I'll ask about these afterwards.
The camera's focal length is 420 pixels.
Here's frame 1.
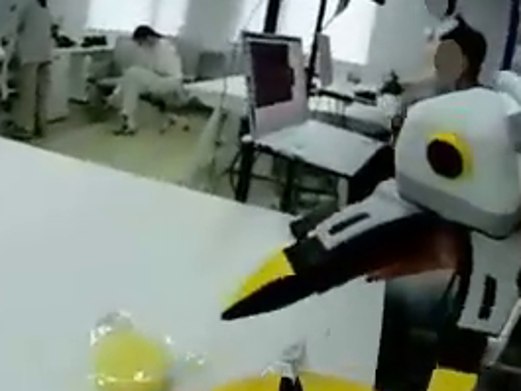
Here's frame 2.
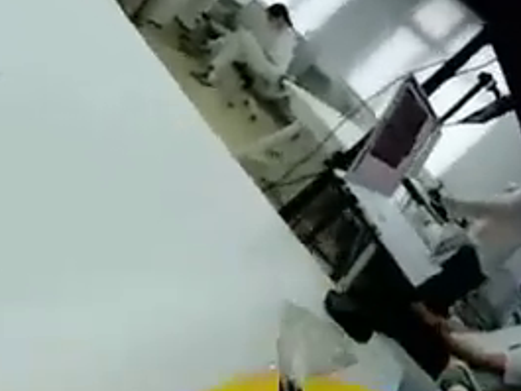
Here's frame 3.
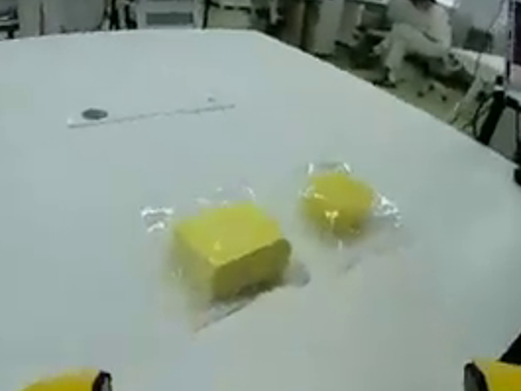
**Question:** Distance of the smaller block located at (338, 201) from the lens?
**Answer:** 0.4m from the camera.

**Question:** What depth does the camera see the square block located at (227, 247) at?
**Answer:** That's 0.4m.

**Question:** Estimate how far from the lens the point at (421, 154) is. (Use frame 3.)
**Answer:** Its depth is about 0.7m.

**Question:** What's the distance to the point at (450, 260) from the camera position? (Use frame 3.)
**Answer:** 0.4m from the camera.

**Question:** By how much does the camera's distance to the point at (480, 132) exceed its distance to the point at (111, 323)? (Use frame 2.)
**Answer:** It's 3.8m farther away.

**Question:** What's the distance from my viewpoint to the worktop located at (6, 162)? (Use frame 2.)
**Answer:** 0.3m from the camera.

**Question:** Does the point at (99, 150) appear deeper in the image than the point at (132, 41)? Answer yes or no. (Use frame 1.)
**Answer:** No

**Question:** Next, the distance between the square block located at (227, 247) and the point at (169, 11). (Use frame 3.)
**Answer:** Approximately 2.8m.

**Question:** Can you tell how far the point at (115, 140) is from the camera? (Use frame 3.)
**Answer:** Roughly 0.6m.

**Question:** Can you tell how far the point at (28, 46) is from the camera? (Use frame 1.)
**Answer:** About 3.1m.

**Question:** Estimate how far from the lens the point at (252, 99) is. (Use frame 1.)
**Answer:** The depth is 0.9m.

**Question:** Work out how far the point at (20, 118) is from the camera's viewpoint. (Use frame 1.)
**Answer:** 3.5m from the camera.

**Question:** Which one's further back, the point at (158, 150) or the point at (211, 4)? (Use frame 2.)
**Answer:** Farther: the point at (211, 4)

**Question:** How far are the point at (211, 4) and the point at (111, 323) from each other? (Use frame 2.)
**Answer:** The distance is about 4.7m.

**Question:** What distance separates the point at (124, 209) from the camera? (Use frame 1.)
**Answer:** Roughly 0.8m.

